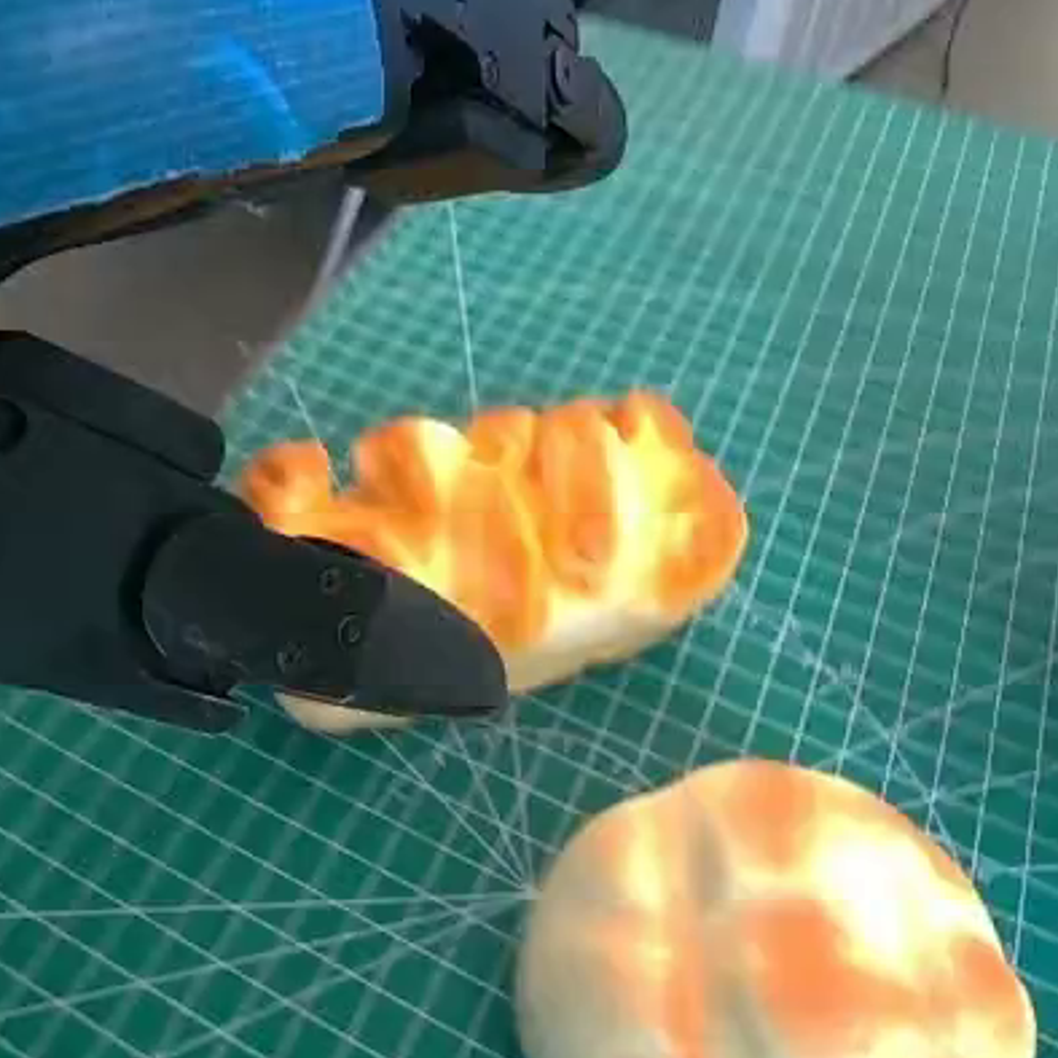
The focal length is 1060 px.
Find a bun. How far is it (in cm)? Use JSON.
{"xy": [777, 933], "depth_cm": 15.9}
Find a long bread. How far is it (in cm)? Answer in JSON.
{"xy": [535, 516], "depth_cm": 21.7}
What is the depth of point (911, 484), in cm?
28.4
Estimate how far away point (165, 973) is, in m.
0.195
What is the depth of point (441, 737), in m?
0.229
